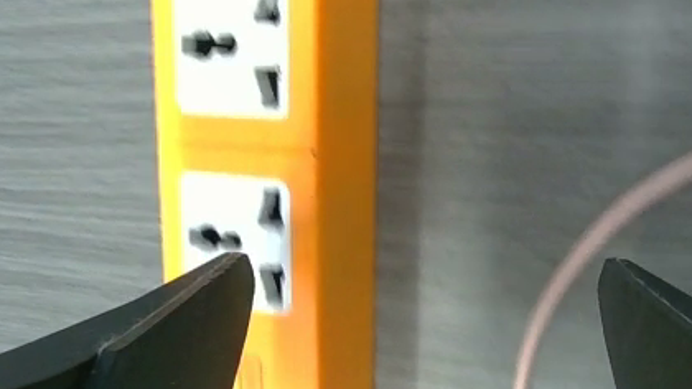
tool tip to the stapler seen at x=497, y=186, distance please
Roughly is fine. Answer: no stapler visible
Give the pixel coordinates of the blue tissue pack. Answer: blue tissue pack not found
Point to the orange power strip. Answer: x=257, y=215
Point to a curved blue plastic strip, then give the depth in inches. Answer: not visible
